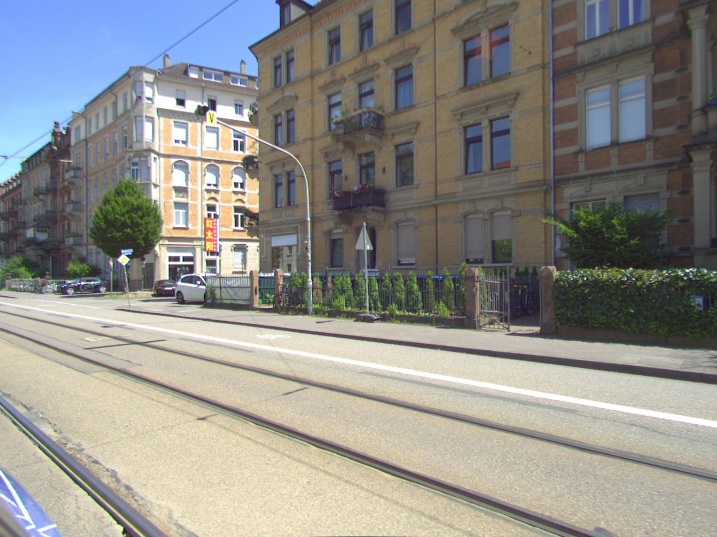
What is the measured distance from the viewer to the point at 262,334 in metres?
13.6

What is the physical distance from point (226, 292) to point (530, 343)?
13727 millimetres

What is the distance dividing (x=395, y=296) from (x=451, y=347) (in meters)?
4.43

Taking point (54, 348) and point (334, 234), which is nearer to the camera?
point (54, 348)

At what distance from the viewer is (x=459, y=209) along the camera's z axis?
1859cm

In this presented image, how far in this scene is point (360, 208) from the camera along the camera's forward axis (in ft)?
69.8

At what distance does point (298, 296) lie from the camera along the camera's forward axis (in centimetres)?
1631

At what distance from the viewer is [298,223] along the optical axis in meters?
25.6

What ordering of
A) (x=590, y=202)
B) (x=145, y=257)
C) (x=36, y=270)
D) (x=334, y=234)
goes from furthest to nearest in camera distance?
(x=36, y=270) → (x=145, y=257) → (x=334, y=234) → (x=590, y=202)

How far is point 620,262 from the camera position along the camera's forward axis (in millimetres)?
11194

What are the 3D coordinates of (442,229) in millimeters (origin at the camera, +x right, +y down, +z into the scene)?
(3640, -1627, 19159)

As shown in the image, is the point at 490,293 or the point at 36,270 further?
the point at 36,270

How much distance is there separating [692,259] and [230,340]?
13594 mm

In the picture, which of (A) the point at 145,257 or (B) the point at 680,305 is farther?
(A) the point at 145,257

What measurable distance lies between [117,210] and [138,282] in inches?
362

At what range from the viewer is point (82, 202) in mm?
51592

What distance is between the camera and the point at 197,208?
142ft

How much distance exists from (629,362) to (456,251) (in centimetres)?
1113

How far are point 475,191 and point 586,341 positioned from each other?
9.59 meters

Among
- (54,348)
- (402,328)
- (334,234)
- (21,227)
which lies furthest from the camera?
(21,227)

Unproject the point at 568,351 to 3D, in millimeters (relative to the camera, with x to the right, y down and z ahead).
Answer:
(4253, 1649, 8998)

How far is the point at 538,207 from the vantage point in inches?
644

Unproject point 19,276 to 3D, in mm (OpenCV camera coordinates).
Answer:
(-37309, 903, 49830)
